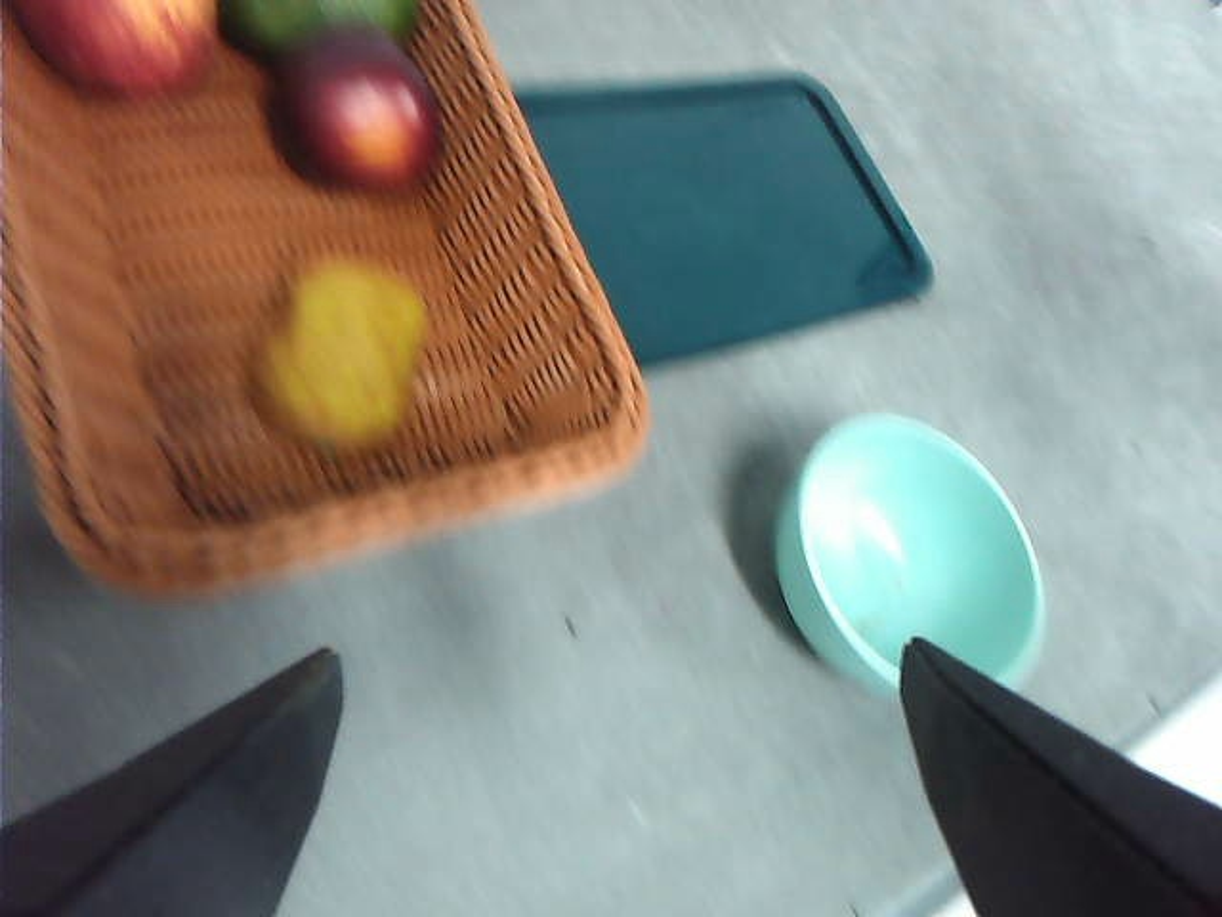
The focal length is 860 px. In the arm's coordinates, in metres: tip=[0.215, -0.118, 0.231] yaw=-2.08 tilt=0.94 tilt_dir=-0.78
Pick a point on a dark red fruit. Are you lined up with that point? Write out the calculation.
Dark red fruit: pixel (359, 111)
Going straight down, the gripper lands at: (419, 847)
Gap right in the picture ~ -0.062 m
Gap up in the picture ~ 0.249 m
Picture right, in the arm's axes = (cos(yaw), sin(yaw)) = (cos(-2.08), sin(-2.08)) = (-0.487, -0.873)
Picture up, in the arm's axes = (-sin(yaw), cos(yaw)) = (0.873, -0.487)
Move = gap right * picture right + gap up * picture up = -0.062 * (-0.487, -0.873) + 0.249 * (0.873, -0.487) = (0.248, -0.067) m
Target = tip + move = (0.215, -0.118) + (0.248, -0.067) = (0.463, -0.185) m
Length of the move = sqrt(0.248**2 + (-0.067)**2) = 0.257 m
Lined up (within 0.02 m)? 0.257 >= 0.02, so no
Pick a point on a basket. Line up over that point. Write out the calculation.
Basket: pixel (554, 411)
Going straight down, the gripper lands at: (419, 847)
Gap right in the picture ~ 0.030 m
Gap up in the picture ~ 0.156 m
Picture right, in the arm's axes = (cos(yaw), sin(yaw)) = (cos(-2.08), sin(-2.08)) = (-0.487, -0.873)
Picture up, in the arm's axes = (-sin(yaw), cos(yaw)) = (0.873, -0.487)
Move = gap right * picture right + gap up * picture up = 0.030 * (-0.487, -0.873) + 0.156 * (0.873, -0.487) = (0.122, -0.102) m
Target = tip + move = (0.215, -0.118) + (0.122, -0.102) = (0.337, -0.220) m
Length of the move = sqrt(0.122**2 + (-0.102)**2) = 0.159 m
Lined up before the move (within 0.02 m)? 0.159 >= 0.02, so no
